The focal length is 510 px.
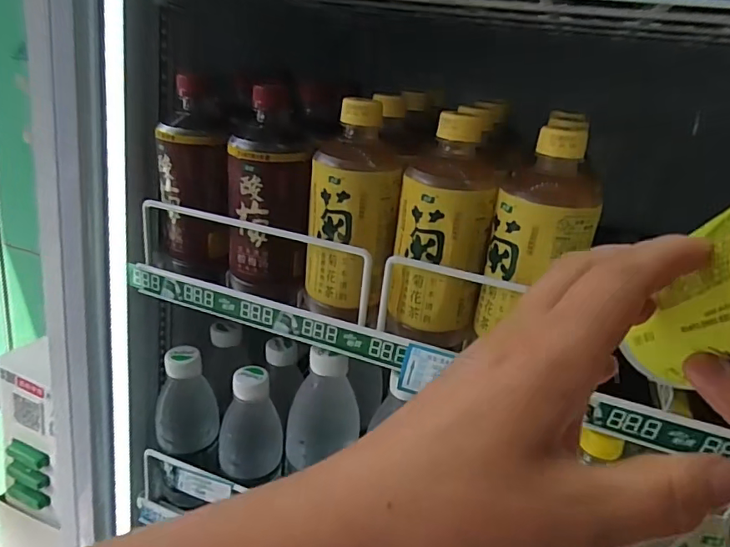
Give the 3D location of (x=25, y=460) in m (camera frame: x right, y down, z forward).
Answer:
(-0.491, 0.271, 0.745)

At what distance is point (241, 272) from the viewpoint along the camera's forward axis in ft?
1.406

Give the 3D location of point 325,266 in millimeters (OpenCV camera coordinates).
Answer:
(-30, -6, 394)

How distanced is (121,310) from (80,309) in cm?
3.3

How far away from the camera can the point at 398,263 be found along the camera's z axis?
1.243 ft

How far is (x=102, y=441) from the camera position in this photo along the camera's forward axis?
488 millimetres

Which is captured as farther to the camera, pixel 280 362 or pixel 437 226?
pixel 280 362

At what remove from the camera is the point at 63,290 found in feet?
1.421

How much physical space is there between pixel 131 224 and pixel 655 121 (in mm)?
781

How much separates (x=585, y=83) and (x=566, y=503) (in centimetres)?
84.7

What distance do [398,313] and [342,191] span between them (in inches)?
4.05

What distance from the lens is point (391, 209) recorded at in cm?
38.2

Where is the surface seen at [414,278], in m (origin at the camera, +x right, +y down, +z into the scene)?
(0.036, 0.003, 0.372)

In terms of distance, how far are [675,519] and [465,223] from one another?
0.780 feet

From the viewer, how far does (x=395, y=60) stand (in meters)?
0.852

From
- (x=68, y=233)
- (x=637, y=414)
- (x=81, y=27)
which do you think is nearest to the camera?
(x=637, y=414)

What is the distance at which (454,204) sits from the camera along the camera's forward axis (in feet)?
1.119

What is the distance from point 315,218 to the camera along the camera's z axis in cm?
39.0

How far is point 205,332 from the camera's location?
1.764 ft

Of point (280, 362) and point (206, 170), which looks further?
point (280, 362)

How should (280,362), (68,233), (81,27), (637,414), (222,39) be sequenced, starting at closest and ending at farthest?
1. (637,414)
2. (81,27)
3. (68,233)
4. (222,39)
5. (280,362)

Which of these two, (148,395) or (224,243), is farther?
(148,395)

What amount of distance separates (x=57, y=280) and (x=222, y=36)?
0.850 feet
